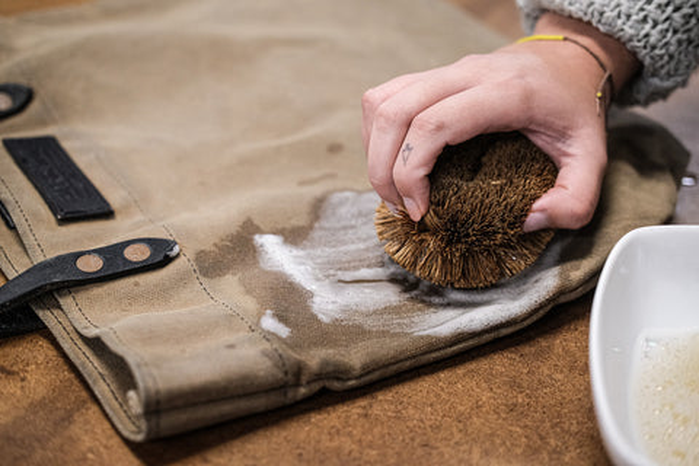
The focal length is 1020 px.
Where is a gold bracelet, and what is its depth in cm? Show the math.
Pixel: (596, 58)
Opposite edges: (539, 34), (613, 93)
Apparent span = √((613 - 539)² + (93 - 34)²) = 95 px
True span ≈ 4.6 cm
Depth = focal length · true span / apparent span = 1020 · 4.6 / 95 = 49.4 cm
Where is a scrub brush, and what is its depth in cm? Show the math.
Pixel: (474, 214)
Opposite edges: (409, 271), (542, 152)
Apparent span = √((542 - 409)² + (271 - 152)²) = 178 px
True span ≈ 7.8 cm
Depth = focal length · true span / apparent span = 1020 · 7.8 / 178 = 44.7 cm
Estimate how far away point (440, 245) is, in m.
0.44
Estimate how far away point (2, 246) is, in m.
0.48
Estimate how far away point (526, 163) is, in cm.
45.2
